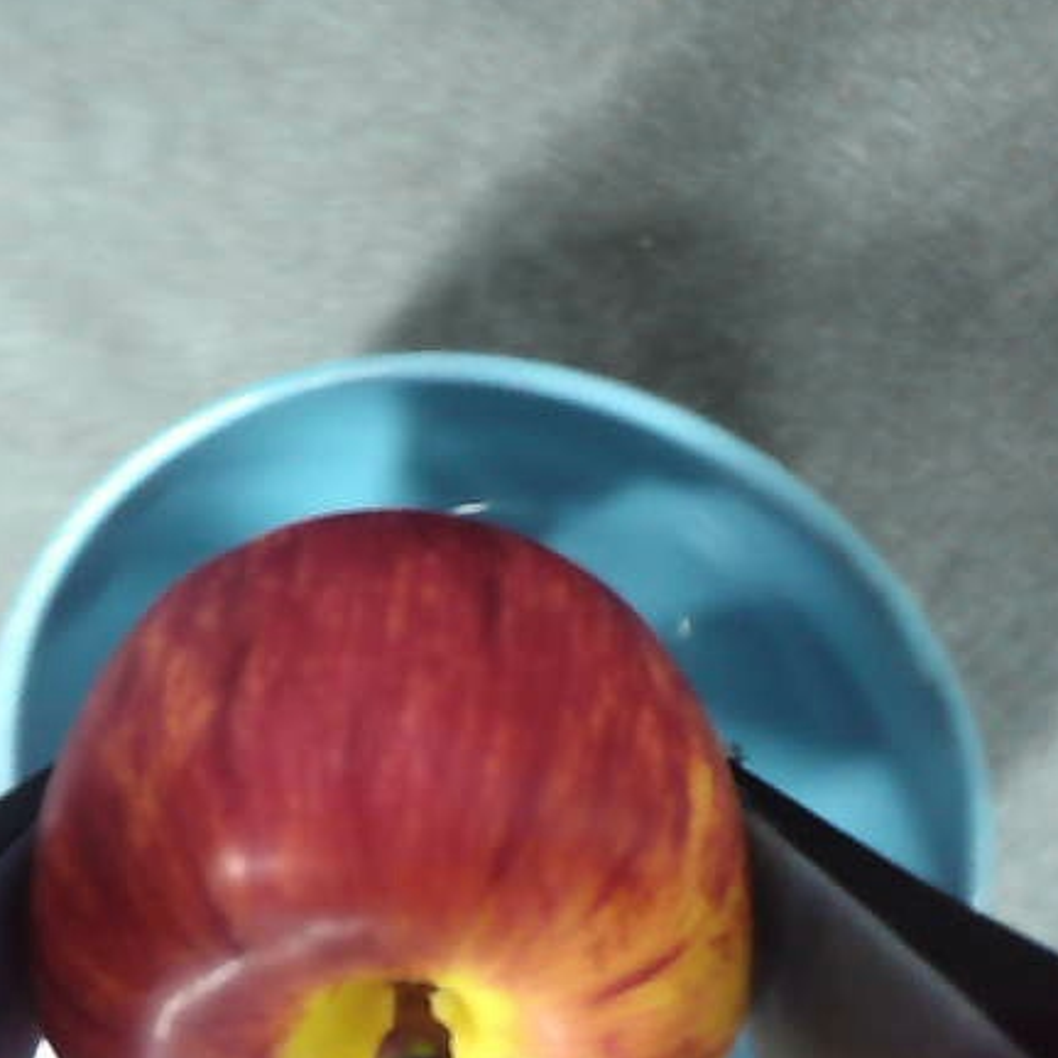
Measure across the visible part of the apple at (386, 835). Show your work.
True size ~ 6.3 cm
Edges: (35, 835), (743, 835)
Apparent size = 743 - 35 = 708 px
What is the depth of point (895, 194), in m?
0.153
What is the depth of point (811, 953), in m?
0.103
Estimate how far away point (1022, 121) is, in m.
0.146
